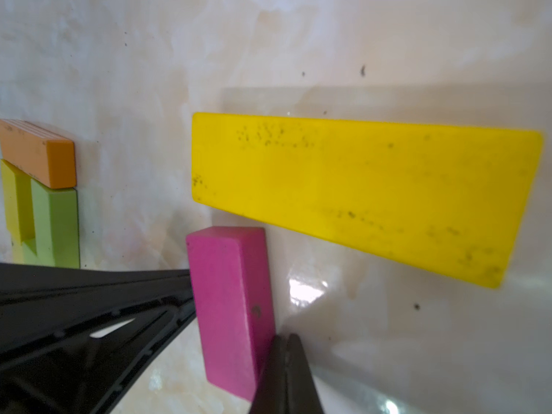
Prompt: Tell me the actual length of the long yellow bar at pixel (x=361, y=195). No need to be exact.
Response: About 4 inches

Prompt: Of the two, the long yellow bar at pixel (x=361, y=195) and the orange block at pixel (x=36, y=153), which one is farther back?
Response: The orange block

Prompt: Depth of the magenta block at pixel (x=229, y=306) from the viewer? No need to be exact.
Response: About 3 inches

